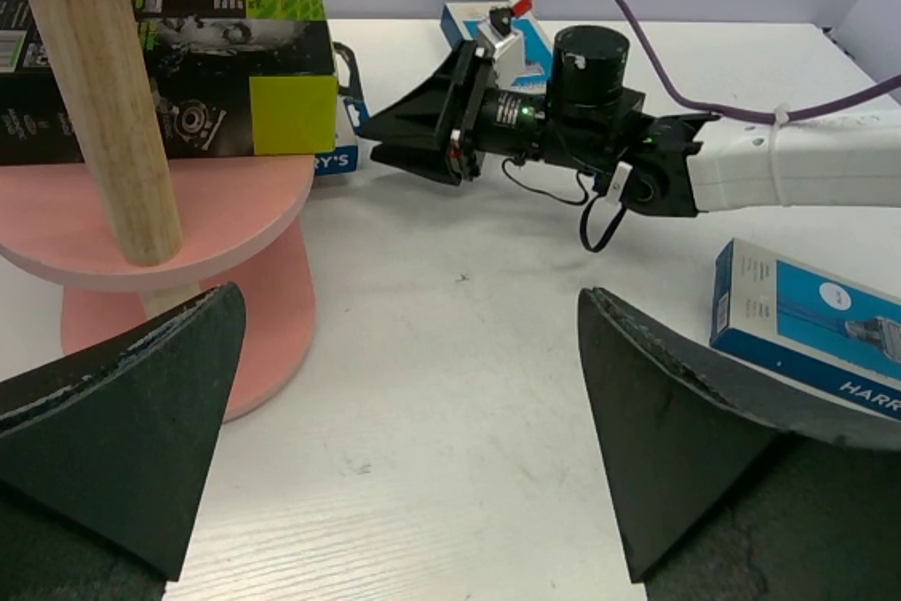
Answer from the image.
Query: Lateral offset, tool tip to the wooden post at [80, 5]?
Result: left by 10.4cm
Query: I need the approach-axis distance from the fingertips to the wooden post at [80, 5].
Result: 8.9cm
